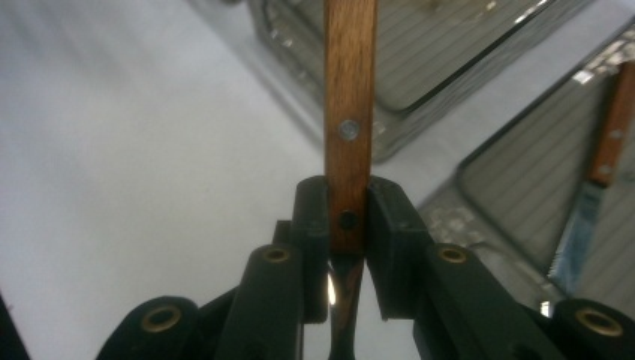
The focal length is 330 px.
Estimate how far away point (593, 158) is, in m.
0.220
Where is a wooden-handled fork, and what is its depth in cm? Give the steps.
Pixel: (348, 113)
Opposite edges: (327, 180), (369, 180)
Apparent size = 369 - 327 = 42 px
True size ≈ 1.1 cm
Distance from the camera = focal length · true size / apparent size = 330 · 1.1 / 42 = 8.6 cm
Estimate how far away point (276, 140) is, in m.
0.235
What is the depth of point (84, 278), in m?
0.211
